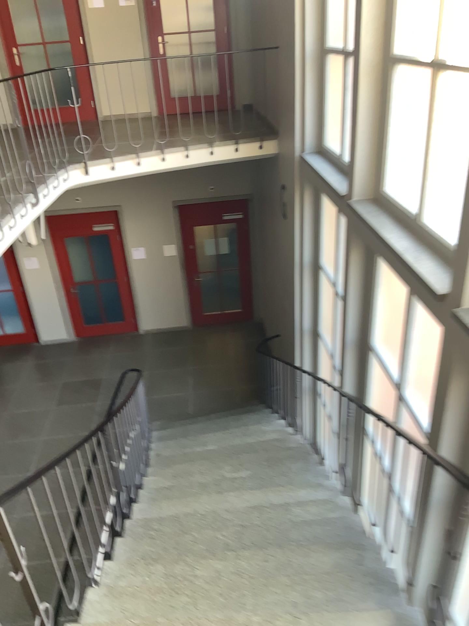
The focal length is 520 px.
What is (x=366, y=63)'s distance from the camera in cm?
332

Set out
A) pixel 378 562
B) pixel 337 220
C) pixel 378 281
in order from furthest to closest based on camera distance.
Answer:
1. pixel 337 220
2. pixel 378 281
3. pixel 378 562

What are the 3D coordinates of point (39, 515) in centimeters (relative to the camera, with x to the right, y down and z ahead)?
(-82, 86, 220)

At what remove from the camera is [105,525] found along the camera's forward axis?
3.14m

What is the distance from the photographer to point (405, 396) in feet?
11.3

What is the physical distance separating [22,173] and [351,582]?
3.75 m

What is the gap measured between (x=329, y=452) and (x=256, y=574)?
1827 millimetres

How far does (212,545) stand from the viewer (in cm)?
324

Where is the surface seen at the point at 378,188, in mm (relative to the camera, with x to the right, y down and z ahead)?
(988, -847, 3623)

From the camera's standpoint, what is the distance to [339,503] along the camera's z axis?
3.72 metres

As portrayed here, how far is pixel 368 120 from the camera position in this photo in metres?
3.44

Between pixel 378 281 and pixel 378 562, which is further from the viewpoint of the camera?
pixel 378 281

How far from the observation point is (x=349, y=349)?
14.3ft

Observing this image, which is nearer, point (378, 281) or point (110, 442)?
point (110, 442)

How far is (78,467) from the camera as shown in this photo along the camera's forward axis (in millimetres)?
2803

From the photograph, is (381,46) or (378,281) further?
(378,281)

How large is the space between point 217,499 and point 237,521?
462mm

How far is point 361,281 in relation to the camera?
400 centimetres

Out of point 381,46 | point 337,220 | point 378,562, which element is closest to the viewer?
point 378,562

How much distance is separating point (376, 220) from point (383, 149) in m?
0.59

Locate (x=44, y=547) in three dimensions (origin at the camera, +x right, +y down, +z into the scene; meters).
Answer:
(-0.81, 1.00, 2.22)

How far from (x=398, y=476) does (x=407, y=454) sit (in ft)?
0.42

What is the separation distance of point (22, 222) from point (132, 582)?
9.21ft
